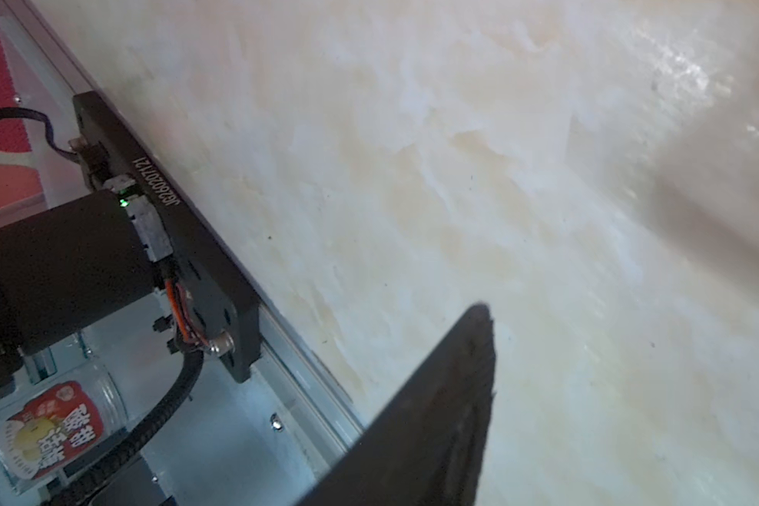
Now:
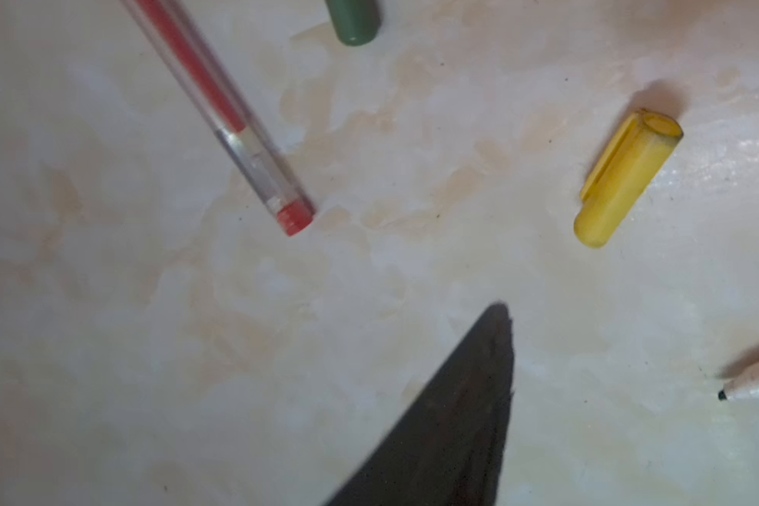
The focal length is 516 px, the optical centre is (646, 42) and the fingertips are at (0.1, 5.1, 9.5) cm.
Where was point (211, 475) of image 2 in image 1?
[238, 26]
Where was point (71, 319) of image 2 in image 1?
out of view
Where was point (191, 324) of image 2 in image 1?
out of view
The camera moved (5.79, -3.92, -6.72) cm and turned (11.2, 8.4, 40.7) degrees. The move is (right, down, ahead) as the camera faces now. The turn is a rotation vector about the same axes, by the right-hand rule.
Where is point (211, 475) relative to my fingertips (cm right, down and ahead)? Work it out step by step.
Same point in image 1: (238, 26)
Lens distortion: small, but non-square pixels can throw off triangulation
Estimated depth ~ 22.7 cm
Right of the camera ~ -19.2 cm
Down from the camera ~ 17.8 cm
Offset = (right, down, depth) - fingertips = (-19.2, 17.8, 22.7) - (0.1, 5.1, 9.5) = (-19.3, 12.7, 13.2) cm
Between the fingers? no
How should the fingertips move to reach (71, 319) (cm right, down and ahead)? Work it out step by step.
Same point in image 1: out of view, so can't triangulate
Estimated depth ~ 21.0 cm
Right of the camera ~ -23.4 cm
Down from the camera ~ 10.6 cm
Offset = (right, down, depth) - fingertips = (-23.4, 10.6, 21.0) - (0.1, 5.1, 9.5) = (-23.5, 5.5, 11.5) cm
Between the fingers? no
